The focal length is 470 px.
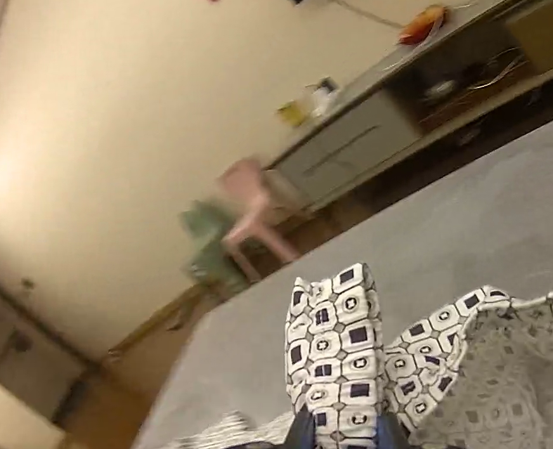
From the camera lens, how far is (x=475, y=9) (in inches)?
54.79

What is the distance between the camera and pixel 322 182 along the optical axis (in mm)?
2019

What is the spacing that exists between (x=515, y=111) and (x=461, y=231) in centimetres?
136.1

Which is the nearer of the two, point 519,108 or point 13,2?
point 519,108

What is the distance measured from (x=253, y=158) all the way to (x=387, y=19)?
1.065 m

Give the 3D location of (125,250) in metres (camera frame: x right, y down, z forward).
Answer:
(-1.173, 0.168, 3.567)

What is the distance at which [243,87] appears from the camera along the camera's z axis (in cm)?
228.1

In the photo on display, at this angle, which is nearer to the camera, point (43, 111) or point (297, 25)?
point (297, 25)

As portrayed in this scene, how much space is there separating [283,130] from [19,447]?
3446 millimetres

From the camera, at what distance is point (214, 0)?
2013 mm

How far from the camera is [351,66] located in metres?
1.983

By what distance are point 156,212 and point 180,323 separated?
864mm

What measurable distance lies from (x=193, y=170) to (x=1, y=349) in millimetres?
3564

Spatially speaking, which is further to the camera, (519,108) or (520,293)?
(519,108)

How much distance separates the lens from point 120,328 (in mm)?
4539

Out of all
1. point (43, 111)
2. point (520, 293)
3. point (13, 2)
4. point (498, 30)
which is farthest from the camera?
point (43, 111)

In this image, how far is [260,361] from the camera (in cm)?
56.7

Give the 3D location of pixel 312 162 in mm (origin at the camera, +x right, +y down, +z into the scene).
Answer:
(144, -258, 1971)

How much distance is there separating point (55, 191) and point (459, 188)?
3.518 meters

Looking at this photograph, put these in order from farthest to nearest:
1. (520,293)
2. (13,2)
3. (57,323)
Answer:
(57,323)
(13,2)
(520,293)

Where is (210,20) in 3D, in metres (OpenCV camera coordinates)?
(-0.329, -0.970, 2.093)

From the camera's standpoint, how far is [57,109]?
9.314 ft

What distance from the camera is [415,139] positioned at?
1685 mm
